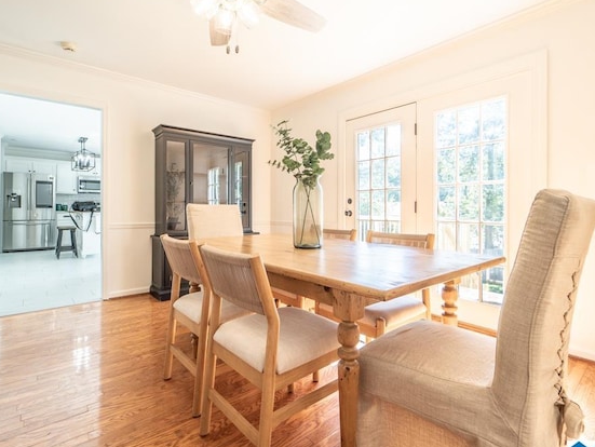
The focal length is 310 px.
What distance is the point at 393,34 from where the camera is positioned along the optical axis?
7.96 feet

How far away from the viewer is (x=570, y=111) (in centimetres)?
201

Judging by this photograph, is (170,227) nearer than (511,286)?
No

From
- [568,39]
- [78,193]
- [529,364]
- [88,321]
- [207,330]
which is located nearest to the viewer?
[529,364]

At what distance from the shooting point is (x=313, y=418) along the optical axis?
1502mm

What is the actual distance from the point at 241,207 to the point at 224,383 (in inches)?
99.4

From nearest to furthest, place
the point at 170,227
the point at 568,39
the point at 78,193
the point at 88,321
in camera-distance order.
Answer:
the point at 568,39
the point at 88,321
the point at 170,227
the point at 78,193

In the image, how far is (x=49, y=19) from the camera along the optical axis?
7.53ft

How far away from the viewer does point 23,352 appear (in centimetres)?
217

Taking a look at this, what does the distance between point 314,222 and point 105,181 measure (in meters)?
2.69

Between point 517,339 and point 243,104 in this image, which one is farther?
point 243,104

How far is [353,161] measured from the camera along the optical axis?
3441mm

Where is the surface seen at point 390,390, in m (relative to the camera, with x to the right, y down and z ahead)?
(0.30, 0.53, 1.01)

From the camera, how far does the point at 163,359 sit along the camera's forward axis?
2.08 meters

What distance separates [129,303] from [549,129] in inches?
156

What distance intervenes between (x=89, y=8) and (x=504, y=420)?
3.15m

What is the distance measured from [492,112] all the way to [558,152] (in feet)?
1.85

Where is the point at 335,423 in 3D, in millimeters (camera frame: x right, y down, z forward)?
(177, 929, 1466)

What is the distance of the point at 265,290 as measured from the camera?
3.29ft

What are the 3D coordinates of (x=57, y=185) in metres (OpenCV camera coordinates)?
(-5.93, -0.97, 7.69)

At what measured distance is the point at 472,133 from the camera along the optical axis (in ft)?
8.24

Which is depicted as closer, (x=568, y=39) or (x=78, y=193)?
(x=568, y=39)

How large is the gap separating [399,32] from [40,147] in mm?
8076
